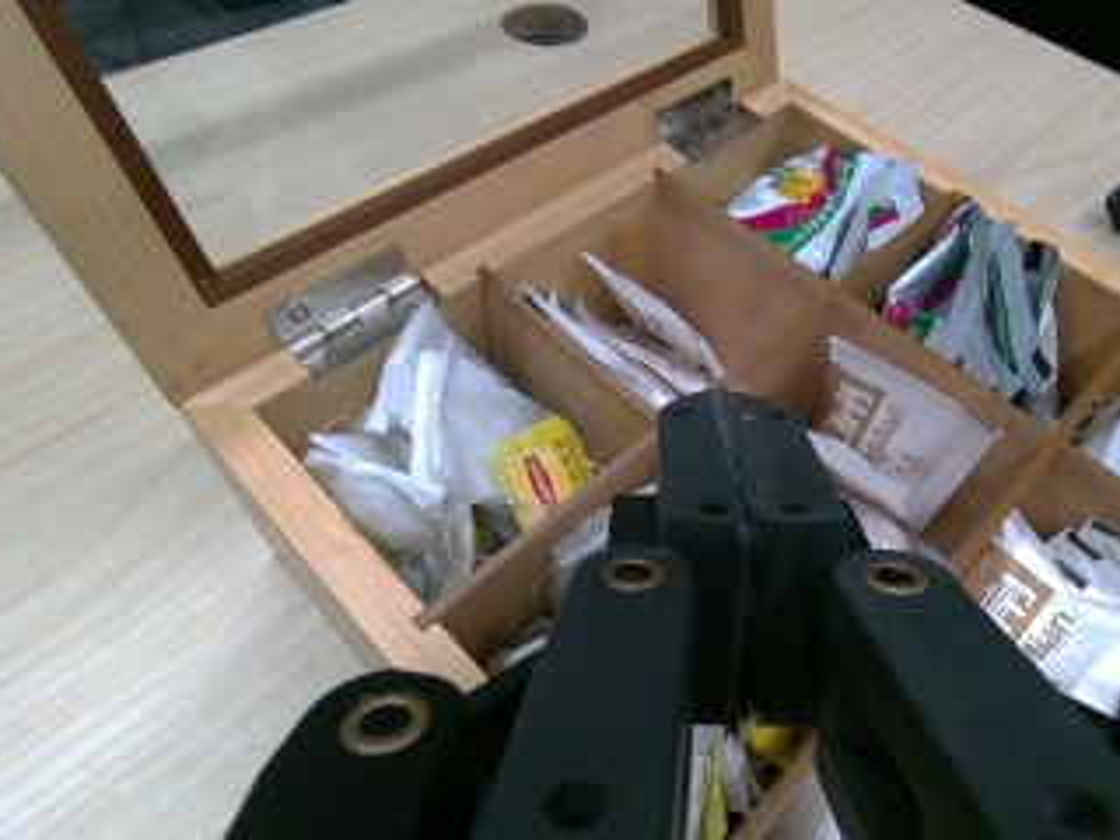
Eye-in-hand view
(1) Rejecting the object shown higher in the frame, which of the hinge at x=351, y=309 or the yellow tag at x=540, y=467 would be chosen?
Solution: the yellow tag
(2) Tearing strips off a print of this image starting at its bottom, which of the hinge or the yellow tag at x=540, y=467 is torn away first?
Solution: the yellow tag
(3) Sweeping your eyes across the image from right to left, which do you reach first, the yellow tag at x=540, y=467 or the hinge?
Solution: the yellow tag
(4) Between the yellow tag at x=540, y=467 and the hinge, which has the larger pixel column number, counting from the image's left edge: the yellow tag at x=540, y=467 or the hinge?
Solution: the yellow tag
